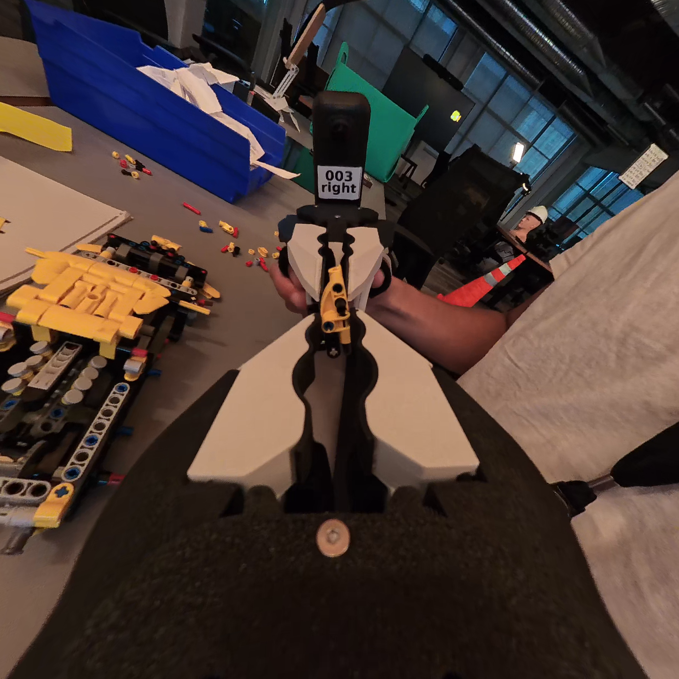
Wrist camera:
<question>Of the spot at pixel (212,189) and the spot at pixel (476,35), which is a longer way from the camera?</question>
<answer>the spot at pixel (476,35)</answer>
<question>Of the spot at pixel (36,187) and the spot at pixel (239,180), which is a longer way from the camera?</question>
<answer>the spot at pixel (239,180)</answer>
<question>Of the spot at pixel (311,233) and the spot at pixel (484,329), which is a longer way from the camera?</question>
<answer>the spot at pixel (484,329)</answer>
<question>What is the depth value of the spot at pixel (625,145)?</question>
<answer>4.839 m</answer>
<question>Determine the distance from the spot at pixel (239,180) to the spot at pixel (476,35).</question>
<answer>6.665 m</answer>
